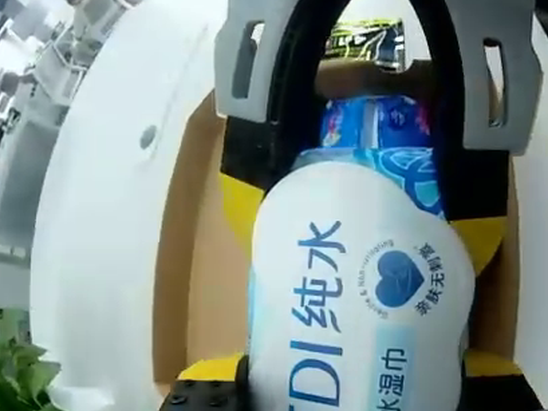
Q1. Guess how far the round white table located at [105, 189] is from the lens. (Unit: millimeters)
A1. 447mm

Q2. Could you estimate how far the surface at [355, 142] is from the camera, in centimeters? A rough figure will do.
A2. 20cm

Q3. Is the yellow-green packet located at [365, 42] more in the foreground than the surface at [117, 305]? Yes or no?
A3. yes

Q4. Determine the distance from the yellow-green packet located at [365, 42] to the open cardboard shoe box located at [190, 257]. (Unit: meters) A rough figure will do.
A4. 0.32m

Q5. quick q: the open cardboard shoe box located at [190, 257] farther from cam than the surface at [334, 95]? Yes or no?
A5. yes

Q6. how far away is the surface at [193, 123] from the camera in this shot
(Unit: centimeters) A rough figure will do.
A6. 32cm

